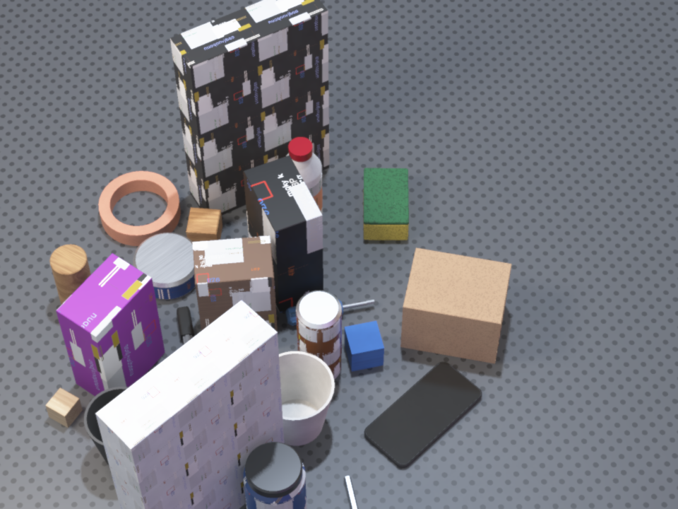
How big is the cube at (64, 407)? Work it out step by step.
Physical size ≈ 3.8 cm
Edge pixels: (51, 397), (76, 417)
Size in the image = √((76 − 51)² + (417 − 397)²) = 32 px
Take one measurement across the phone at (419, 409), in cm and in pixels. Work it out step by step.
Physical size ≈ 7.0 cm
Edge pixels: (404, 393), (442, 435)
Size in the image = √((442 − 404)² + (435 − 393)²) = 57 px
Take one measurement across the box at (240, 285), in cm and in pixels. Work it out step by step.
Physical size ≈ 9.1 cm
Edge pixels: (196, 289), (274, 283)
Size in the image = √((274 − 196)² + (289 − 283)²) = 78 px
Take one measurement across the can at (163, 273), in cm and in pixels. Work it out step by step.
Physical size ≈ 8.7 cm
Edge pixels: (161, 233), (165, 299)
Size in the image = √((165 − 161)² + (299 − 233)²) = 66 px
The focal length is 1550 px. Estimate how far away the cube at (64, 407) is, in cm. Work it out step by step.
Distance = focal length × physical size ÷ size in the image = 1550 × 3.8 ÷ 32 = 184.1 cm
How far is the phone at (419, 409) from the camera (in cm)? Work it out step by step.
Distance = focal length × physical size ÷ size in the image = 1550 × 7.0 ÷ 57 = 190.4 cm
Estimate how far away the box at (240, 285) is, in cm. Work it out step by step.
Distance = focal length × physical size ÷ size in the image = 1550 × 9.1 ÷ 78 = 180.8 cm
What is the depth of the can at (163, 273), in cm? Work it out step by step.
Distance = focal length × physical size ÷ size in the image = 1550 × 8.7 ÷ 66 = 204.3 cm
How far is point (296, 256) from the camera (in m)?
1.869
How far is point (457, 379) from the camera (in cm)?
188.8
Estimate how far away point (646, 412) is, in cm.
187.1
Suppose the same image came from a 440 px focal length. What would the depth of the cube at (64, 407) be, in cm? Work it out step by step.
Distance = focal length × physical size ÷ size in the image = 440 × 3.8 ÷ 32 = 52.2 cm
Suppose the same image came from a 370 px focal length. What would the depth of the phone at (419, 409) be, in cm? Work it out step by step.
Distance = focal length × physical size ÷ size in the image = 370 × 7.0 ÷ 57 = 45.4 cm
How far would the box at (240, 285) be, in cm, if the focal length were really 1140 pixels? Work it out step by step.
Distance = focal length × physical size ÷ size in the image = 1140 × 9.1 ÷ 78 = 133.0 cm
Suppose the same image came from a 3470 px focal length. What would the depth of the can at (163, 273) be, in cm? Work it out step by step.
Distance = focal length × physical size ÷ size in the image = 3470 × 8.7 ÷ 66 = 457.4 cm
